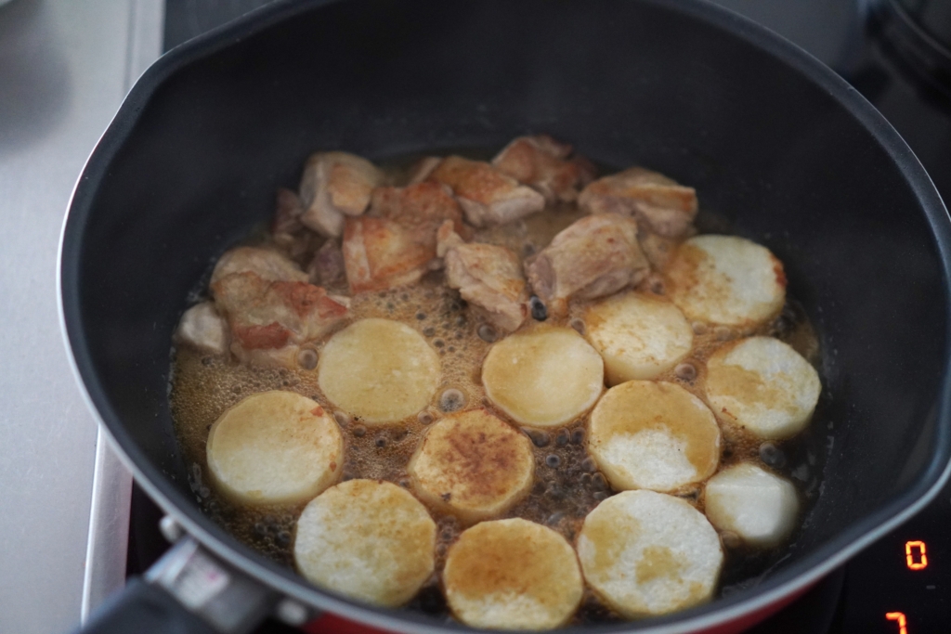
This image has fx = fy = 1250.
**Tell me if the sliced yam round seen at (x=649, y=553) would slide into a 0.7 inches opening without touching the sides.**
no

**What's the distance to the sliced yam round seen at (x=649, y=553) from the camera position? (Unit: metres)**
0.398 metres

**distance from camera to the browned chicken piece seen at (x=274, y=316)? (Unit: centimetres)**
44.7 centimetres

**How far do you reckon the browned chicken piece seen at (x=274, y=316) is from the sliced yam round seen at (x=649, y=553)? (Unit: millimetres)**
156 millimetres

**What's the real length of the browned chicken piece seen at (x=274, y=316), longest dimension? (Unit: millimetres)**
45 millimetres

